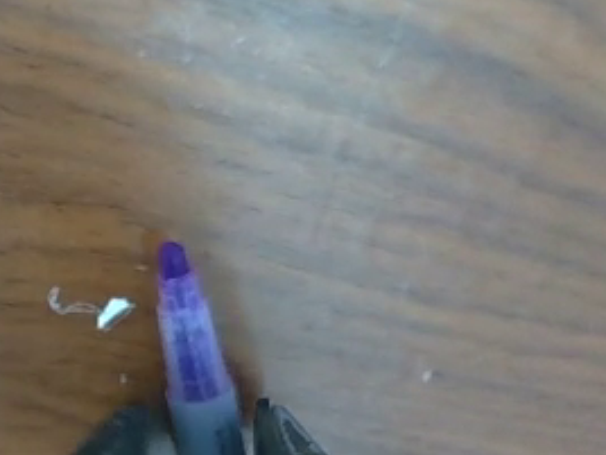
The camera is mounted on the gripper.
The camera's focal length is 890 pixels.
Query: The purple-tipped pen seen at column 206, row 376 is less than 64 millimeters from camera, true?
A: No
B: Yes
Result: A: No
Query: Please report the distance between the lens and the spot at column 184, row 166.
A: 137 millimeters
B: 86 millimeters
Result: A: 137 millimeters
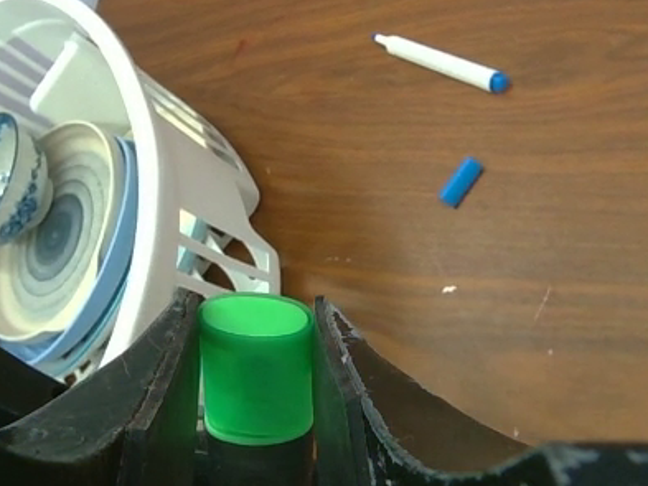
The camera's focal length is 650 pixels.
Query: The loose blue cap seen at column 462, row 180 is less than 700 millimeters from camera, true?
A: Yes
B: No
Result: A: Yes
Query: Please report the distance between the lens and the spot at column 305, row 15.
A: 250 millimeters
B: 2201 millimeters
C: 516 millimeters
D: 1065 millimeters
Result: C: 516 millimeters
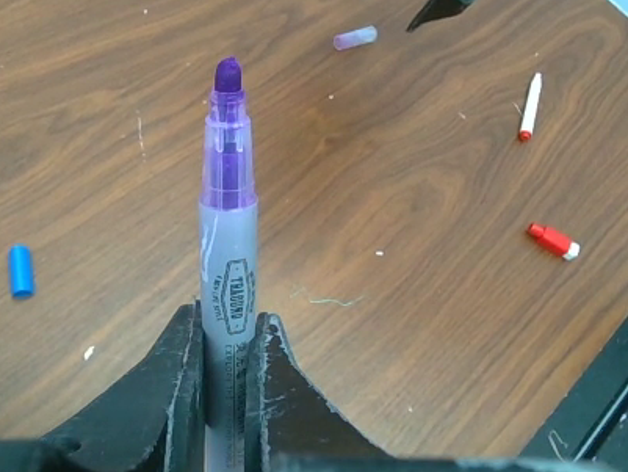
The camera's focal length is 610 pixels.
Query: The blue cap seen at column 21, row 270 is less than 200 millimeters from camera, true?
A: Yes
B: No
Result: B: No
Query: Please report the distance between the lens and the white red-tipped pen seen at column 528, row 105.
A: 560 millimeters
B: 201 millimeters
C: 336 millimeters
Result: A: 560 millimeters
